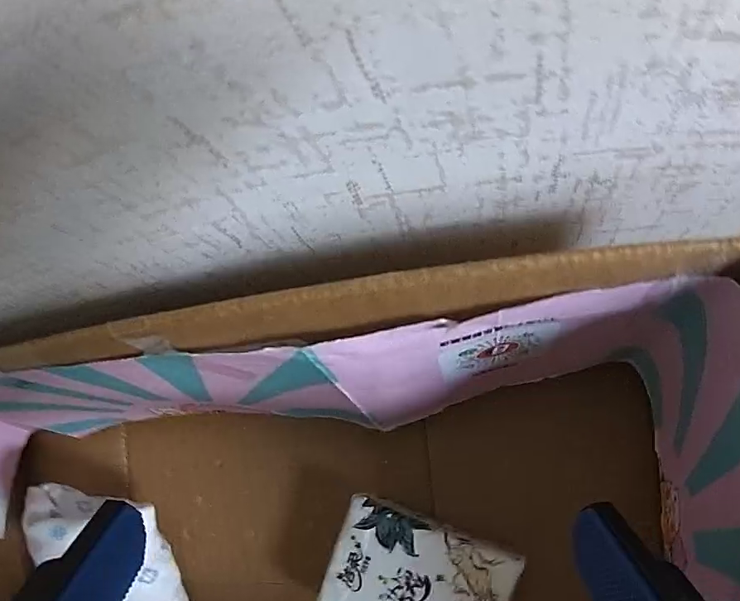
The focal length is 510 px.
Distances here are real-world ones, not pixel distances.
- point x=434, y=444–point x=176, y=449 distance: 117 mm.
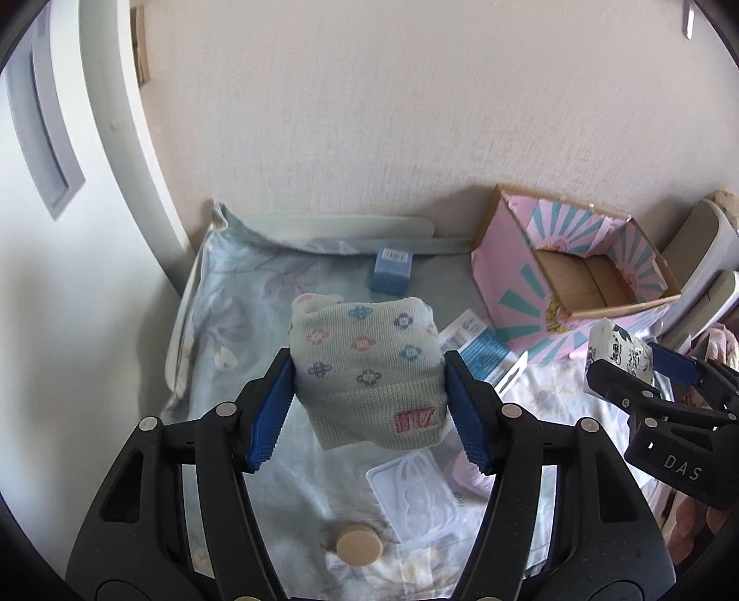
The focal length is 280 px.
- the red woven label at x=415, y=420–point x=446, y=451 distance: 141 mm.
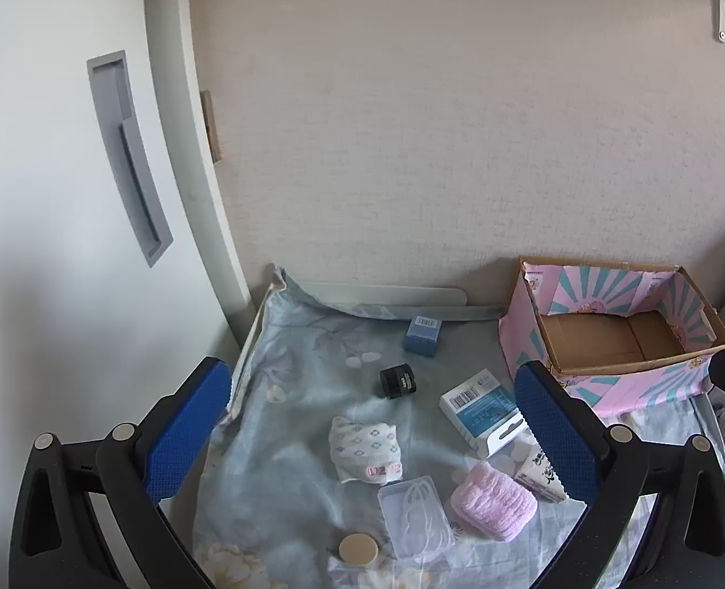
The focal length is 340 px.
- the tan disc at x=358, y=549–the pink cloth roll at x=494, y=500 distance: 130 mm.
